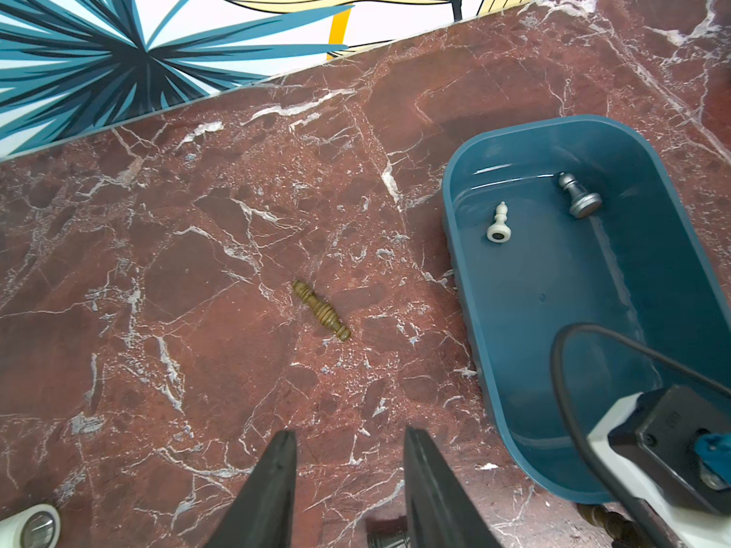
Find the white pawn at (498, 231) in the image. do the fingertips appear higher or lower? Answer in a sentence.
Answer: The fingertips are lower in the image.
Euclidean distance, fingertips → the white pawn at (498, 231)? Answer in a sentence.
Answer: The gap is 24.7 centimeters.
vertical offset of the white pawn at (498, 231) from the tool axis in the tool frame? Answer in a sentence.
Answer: Shift 2.6 centimeters down.
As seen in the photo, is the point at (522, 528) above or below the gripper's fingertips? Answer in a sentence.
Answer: The point at (522, 528) appears below the gripper's fingertips in the photo.
